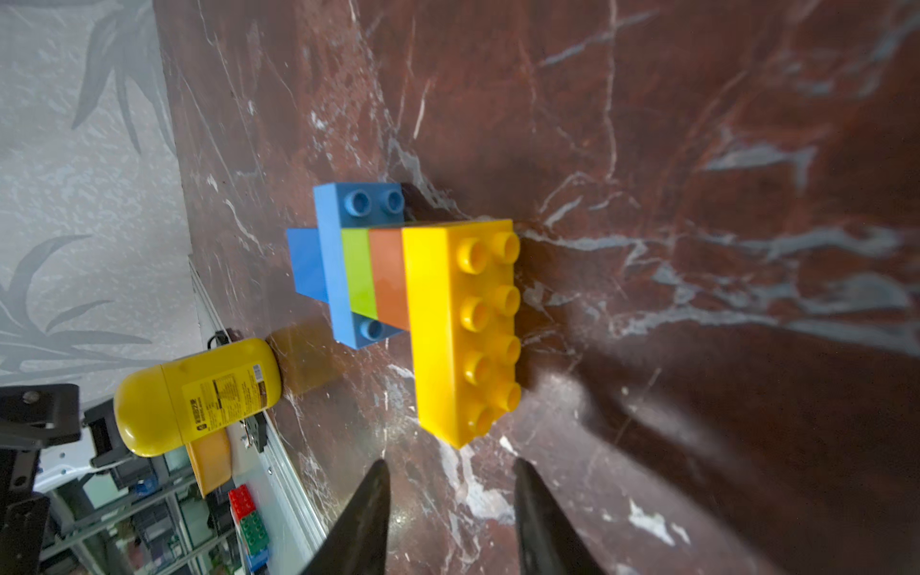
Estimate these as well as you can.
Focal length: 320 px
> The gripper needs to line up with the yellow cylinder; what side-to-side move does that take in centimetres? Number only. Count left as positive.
23.4
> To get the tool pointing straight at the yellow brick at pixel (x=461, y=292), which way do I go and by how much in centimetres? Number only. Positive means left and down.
-0.2, -4.6
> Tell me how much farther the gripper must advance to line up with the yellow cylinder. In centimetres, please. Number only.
14.8
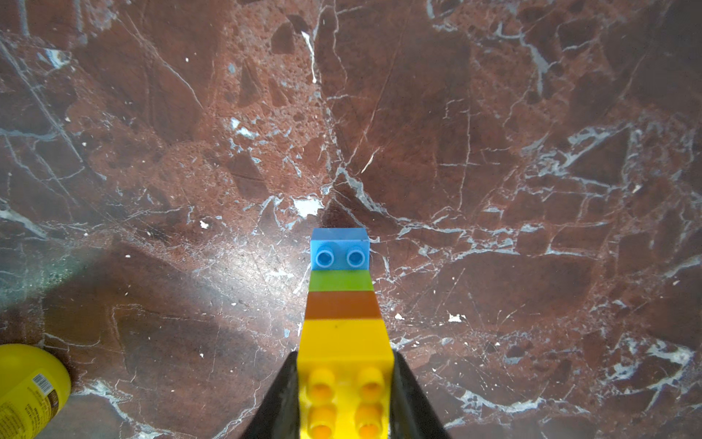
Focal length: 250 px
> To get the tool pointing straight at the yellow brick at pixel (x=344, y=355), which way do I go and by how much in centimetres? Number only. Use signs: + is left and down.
0.0, -1.5
